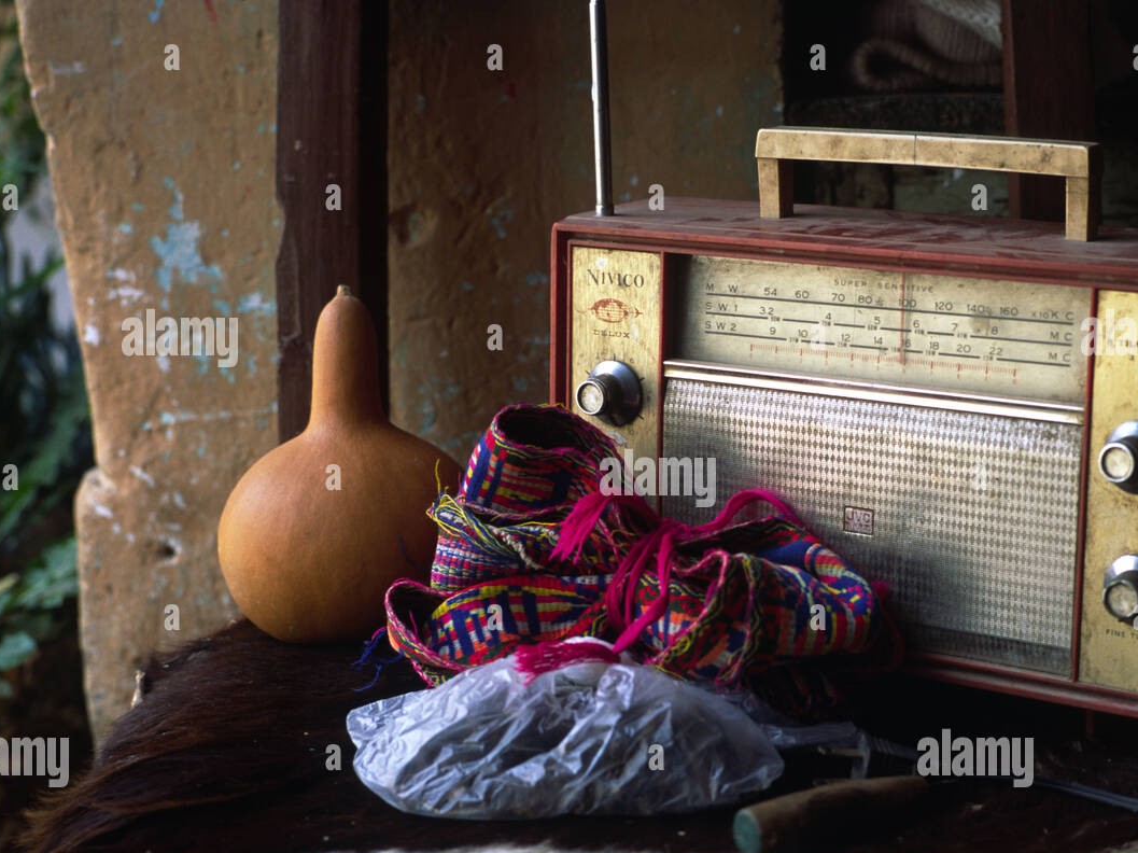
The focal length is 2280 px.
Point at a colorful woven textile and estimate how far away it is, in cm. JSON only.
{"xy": [630, 577], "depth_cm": 89.7}
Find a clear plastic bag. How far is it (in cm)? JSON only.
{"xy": [561, 745], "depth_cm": 85.0}
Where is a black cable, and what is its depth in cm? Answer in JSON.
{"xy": [1128, 802], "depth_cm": 85.3}
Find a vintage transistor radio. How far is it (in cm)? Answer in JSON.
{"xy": [978, 414], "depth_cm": 89.2}
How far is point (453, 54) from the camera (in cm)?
118.5
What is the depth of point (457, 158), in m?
1.201
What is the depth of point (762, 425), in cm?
94.0
